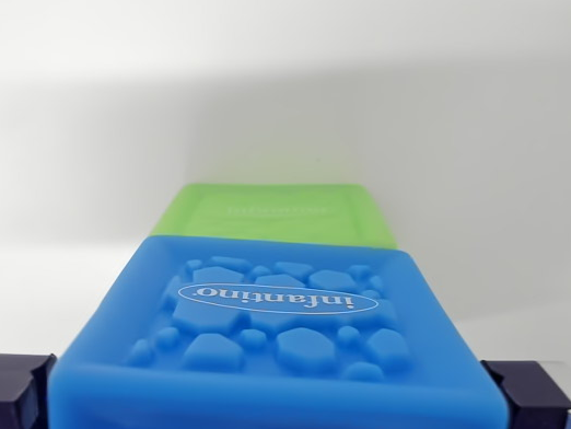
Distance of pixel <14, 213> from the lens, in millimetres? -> About 167 mm
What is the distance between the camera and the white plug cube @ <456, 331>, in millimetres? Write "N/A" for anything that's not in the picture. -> N/A
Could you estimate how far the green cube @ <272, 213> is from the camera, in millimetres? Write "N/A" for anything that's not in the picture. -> About 139 mm
